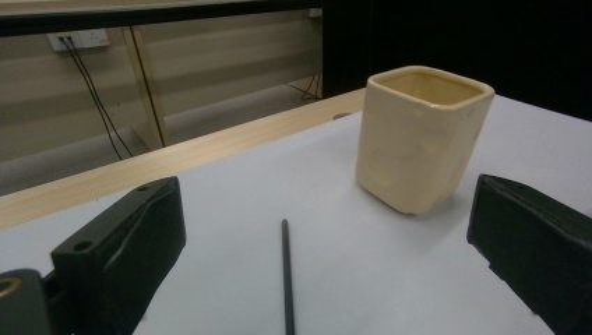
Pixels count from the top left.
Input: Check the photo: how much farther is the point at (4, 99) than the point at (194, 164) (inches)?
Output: 24.6
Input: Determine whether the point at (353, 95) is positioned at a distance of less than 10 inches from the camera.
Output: No
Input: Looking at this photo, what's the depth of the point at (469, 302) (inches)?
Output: 8.2
